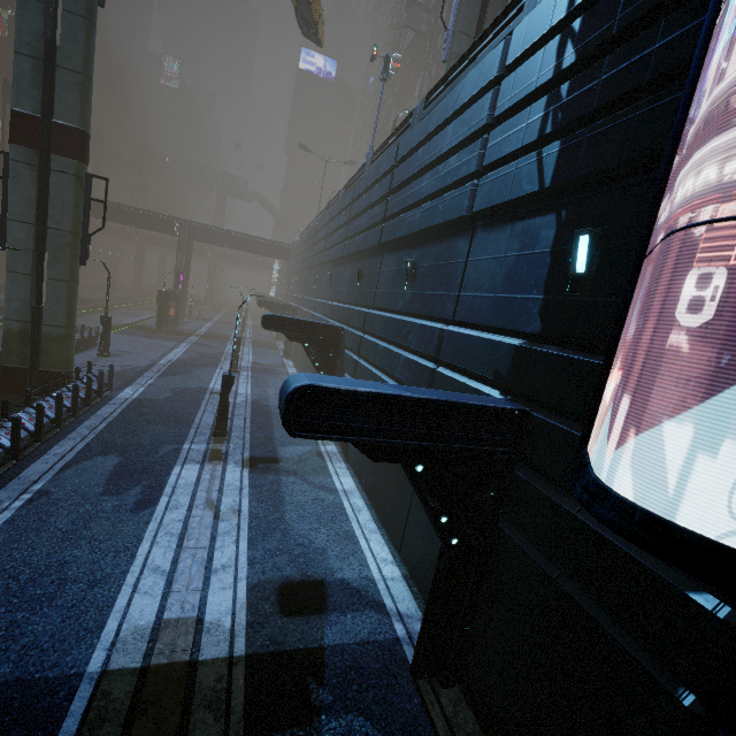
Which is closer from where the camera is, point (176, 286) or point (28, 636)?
point (28, 636)

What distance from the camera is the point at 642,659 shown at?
371 centimetres

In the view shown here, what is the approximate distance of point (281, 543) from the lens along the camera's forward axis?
8977mm

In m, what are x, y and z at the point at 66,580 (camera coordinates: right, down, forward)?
(-5.60, 3.93, 6.82)

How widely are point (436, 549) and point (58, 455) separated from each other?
11075 mm

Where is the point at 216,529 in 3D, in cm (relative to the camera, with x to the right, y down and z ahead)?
(-372, 398, 905)

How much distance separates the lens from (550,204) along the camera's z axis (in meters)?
6.01

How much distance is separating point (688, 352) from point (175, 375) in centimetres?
2300

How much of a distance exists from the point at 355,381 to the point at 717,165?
15.1 ft

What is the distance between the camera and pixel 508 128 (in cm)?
699

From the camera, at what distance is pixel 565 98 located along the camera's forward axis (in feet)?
18.7

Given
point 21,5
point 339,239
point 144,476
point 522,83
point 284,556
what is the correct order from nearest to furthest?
point 522,83 < point 284,556 < point 144,476 < point 21,5 < point 339,239

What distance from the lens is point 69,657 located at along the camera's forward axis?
218 inches

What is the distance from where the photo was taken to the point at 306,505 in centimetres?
1082

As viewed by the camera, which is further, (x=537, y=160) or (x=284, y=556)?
(x=284, y=556)

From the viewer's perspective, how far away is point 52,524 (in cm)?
811

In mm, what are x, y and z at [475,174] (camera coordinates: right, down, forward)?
(2336, -4210, 7996)

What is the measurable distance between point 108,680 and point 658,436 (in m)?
7.93

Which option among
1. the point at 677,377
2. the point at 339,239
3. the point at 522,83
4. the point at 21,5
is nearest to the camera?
the point at 677,377

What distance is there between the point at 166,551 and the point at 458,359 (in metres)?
7.52

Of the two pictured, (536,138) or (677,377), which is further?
(536,138)

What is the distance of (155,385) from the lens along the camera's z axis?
1898 centimetres

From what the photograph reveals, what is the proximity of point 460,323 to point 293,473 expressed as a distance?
7783 millimetres
